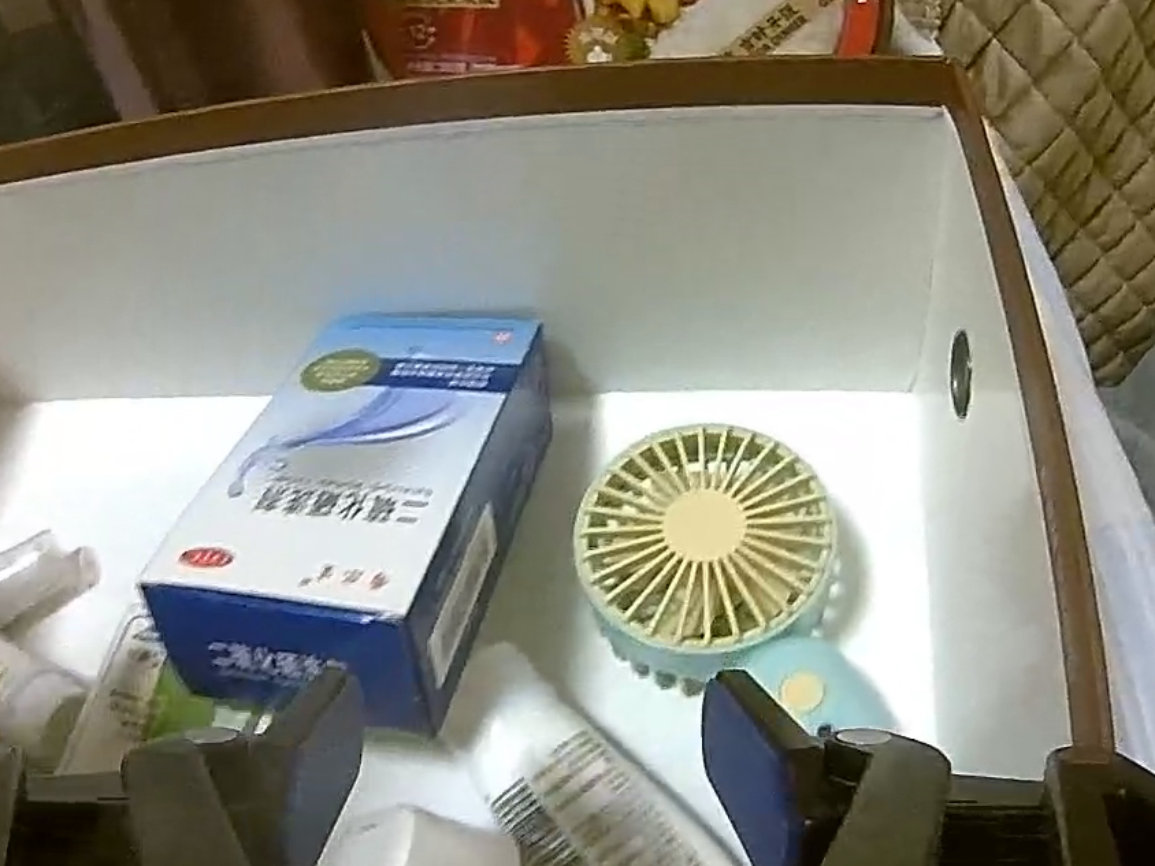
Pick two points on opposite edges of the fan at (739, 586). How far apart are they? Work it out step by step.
Real span ≈ 5.7 cm
Edges: (600, 624), (836, 561)
Span in the image = √((836 − 600)² + (624 − 561)²) = 244 px
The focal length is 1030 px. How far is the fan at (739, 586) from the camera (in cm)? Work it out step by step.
Distance from the camera = focal length × real span ÷ span in the image = 1030 × 5.7 ÷ 244 = 24.1 cm
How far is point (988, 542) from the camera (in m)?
0.19
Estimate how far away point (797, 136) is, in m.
0.22
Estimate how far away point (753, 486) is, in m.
0.24
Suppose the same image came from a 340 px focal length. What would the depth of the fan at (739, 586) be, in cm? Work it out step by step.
Distance from the camera = focal length × real span ÷ span in the image = 340 × 5.7 ÷ 244 = 7.9 cm
